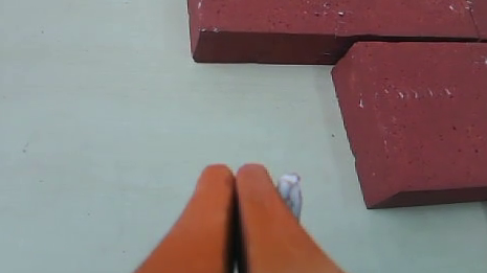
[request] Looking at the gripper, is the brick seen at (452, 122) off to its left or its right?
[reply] right
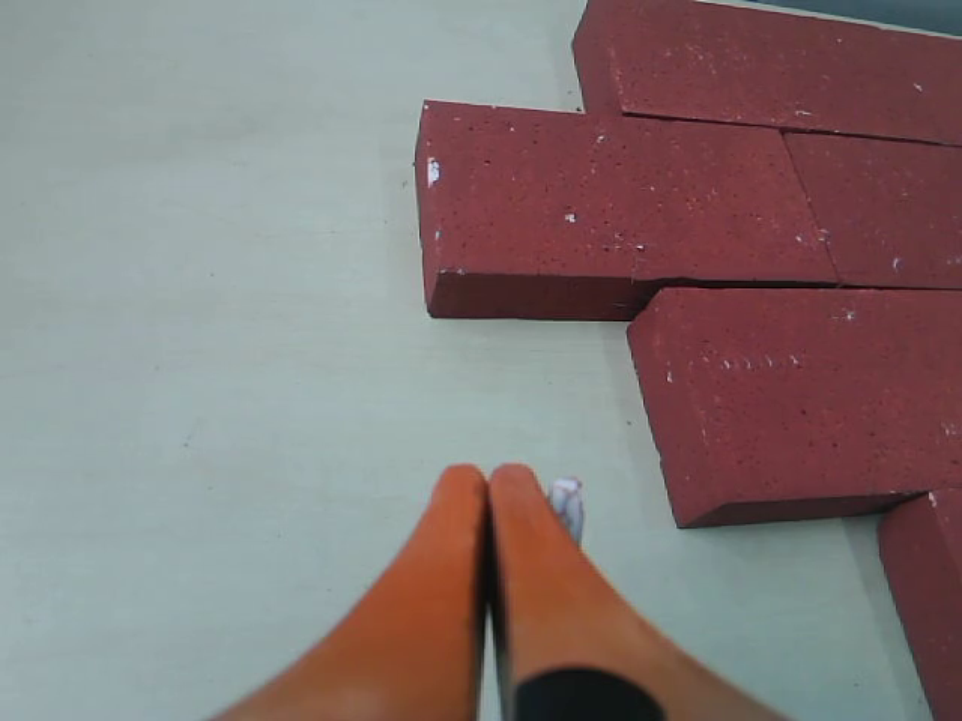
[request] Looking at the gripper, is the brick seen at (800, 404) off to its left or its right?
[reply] right
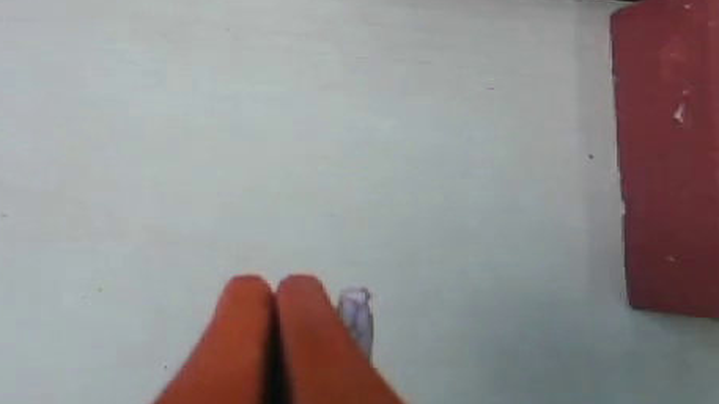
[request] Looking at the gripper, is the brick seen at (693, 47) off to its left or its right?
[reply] right
